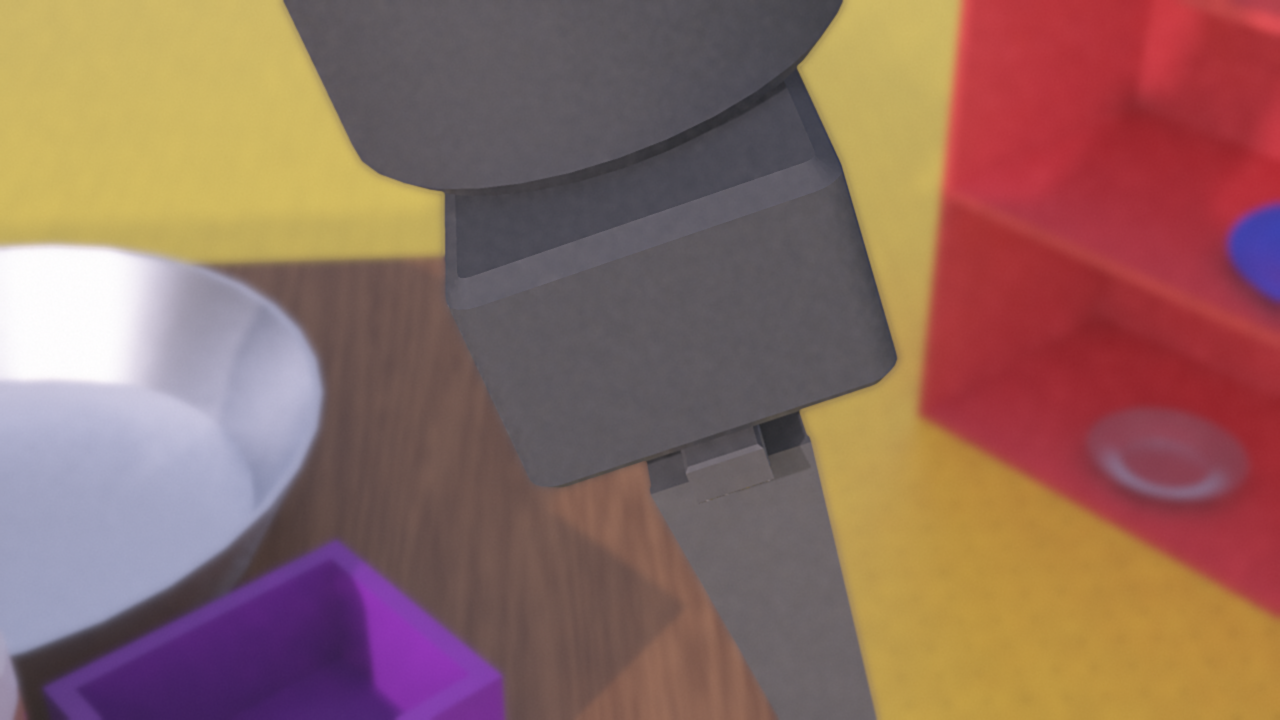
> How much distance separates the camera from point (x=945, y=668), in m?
1.43
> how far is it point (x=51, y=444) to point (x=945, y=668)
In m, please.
0.99
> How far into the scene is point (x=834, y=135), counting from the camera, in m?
2.34
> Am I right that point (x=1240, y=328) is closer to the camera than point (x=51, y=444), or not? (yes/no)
no
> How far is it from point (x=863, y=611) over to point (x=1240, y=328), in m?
0.40
